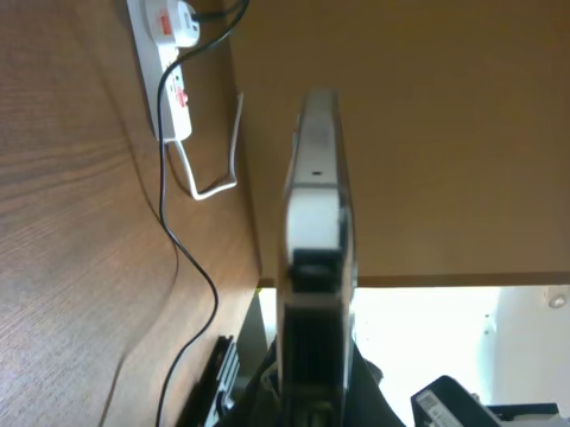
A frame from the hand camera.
A string stretched from point <469, 244> to point <439, 72> would measure 38.3 cm.
Relative to the camera, point <469, 244> sits at a depth of 84.0 cm.
The scene depth at point <169, 311> is 46.1 cm.
The offset in depth of point <454, 308> relative to point <524, 58> is 198.8 cm.
The scene depth at point <439, 72> is 74.8 cm.
